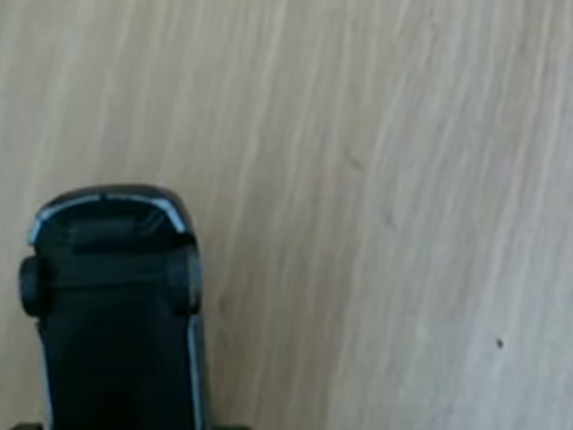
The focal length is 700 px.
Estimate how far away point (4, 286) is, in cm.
13.8
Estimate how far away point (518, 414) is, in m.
0.130
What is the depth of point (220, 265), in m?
0.136
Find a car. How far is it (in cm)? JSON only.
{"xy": [112, 348], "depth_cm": 11.0}
